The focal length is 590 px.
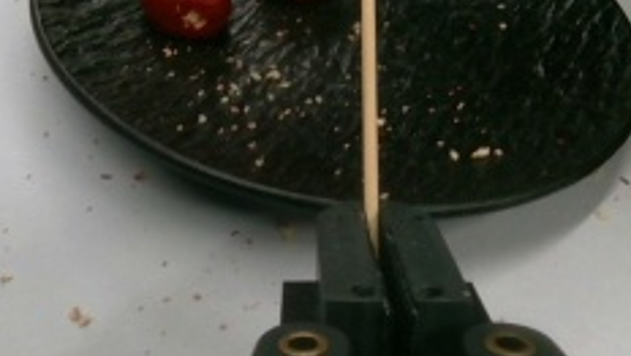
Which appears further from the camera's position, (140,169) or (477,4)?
(477,4)

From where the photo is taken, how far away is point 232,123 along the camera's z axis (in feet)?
0.553

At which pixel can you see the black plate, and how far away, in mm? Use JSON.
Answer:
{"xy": [550, 96], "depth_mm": 199}

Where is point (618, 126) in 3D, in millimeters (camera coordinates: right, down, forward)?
(92, -15, 181)

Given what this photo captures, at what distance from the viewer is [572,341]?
6.00 inches

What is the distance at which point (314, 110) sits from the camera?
0.185 m

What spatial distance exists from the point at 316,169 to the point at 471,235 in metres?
0.051

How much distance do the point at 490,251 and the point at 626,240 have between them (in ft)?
0.150

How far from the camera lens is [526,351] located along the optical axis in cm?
6.8

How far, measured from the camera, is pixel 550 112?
0.192 metres

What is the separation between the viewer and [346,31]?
0.219 meters

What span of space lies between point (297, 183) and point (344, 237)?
5.6 cm

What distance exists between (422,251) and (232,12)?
0.154 meters

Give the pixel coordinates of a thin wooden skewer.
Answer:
[371,55]

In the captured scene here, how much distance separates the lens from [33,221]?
0.155 meters

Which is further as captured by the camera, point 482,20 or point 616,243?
point 482,20

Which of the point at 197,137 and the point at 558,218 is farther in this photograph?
the point at 558,218

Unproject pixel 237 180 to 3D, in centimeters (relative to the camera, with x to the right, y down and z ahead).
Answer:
(-1.9, 0.1, 14.3)

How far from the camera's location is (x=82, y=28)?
181mm
